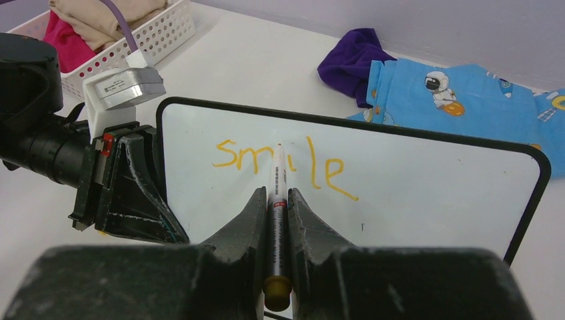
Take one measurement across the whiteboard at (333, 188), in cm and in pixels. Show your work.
True span ≈ 29.5 cm
Endpoints: (164, 167), (532, 213)
Span in pixels = √((532 - 164)² + (213 - 167)²) = 371 px
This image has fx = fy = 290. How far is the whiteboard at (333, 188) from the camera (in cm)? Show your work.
Depth = focal length · true span / span in pixels = 290 · 29.5 / 371 = 23.1 cm
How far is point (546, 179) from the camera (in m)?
0.188
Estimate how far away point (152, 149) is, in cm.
27.8
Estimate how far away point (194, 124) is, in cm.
25.0
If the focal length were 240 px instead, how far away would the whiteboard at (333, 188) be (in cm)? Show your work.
Depth = focal length · true span / span in pixels = 240 · 29.5 / 371 = 19.1 cm
